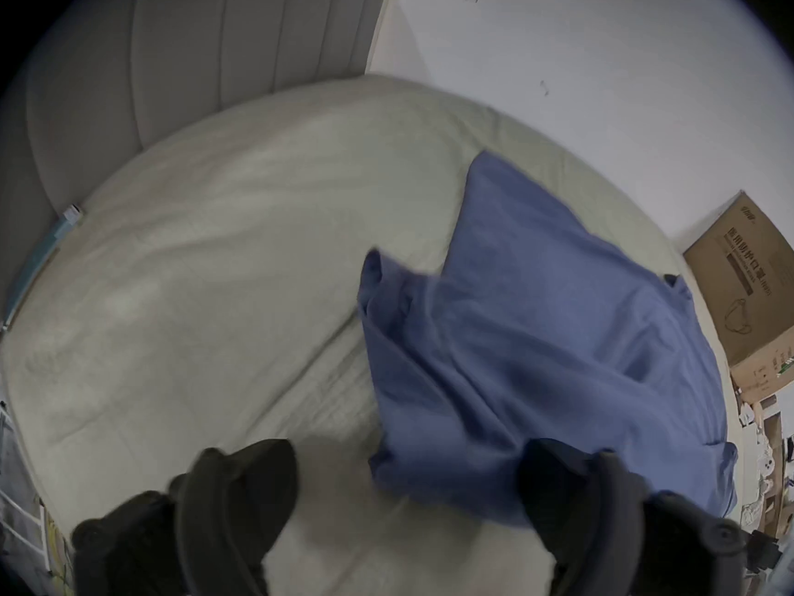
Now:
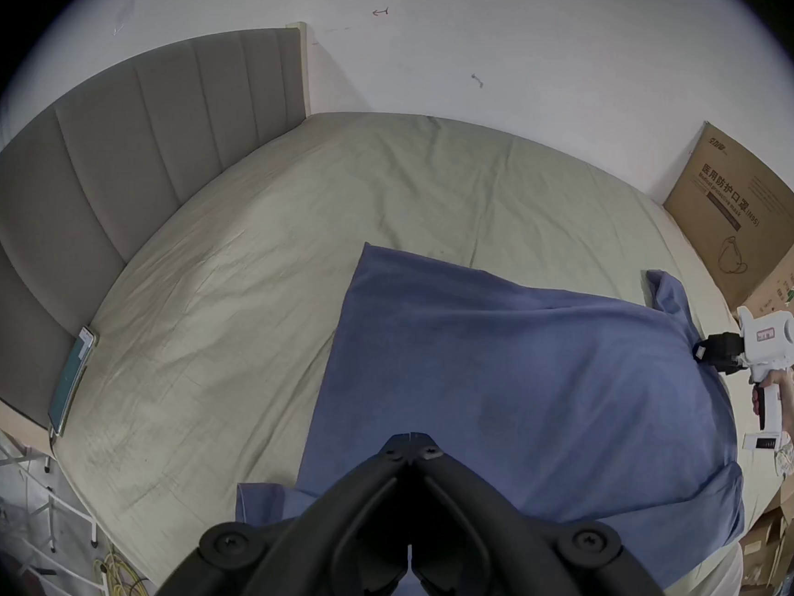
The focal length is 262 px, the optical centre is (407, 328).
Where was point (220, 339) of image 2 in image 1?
[248, 230]
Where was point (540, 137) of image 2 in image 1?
[588, 157]
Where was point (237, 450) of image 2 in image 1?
[242, 380]
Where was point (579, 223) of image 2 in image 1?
[625, 240]
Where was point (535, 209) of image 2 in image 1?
[591, 213]
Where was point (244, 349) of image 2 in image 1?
[282, 246]
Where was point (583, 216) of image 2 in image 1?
[627, 235]
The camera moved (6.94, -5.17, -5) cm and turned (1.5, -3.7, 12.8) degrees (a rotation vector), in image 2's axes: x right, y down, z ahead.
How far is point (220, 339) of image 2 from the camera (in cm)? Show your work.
Same point in image 1: (248, 230)
Lens distortion: too large to triangulate
Depth by eye ~ 21.7 cm
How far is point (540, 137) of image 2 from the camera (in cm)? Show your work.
Same point in image 1: (588, 157)
Lens distortion: too large to triangulate
Depth by eye ~ 68.3 cm
